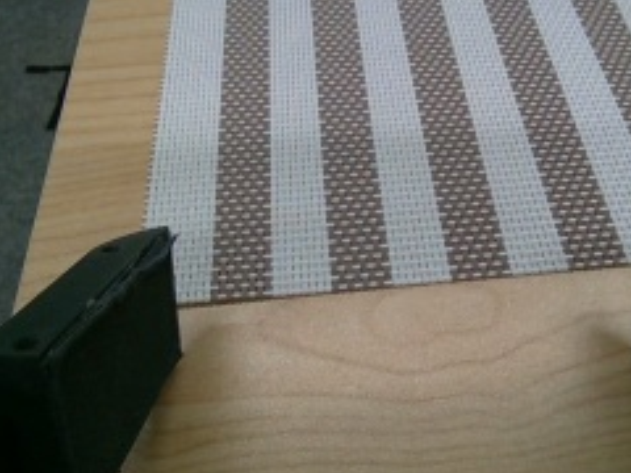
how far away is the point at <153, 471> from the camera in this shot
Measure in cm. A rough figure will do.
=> 10 cm.
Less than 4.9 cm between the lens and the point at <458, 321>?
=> No.
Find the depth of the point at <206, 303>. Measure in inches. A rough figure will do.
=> 4 in.
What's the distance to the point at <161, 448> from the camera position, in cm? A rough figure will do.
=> 10 cm.
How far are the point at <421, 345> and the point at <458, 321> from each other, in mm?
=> 8 mm.
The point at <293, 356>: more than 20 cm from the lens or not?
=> No.
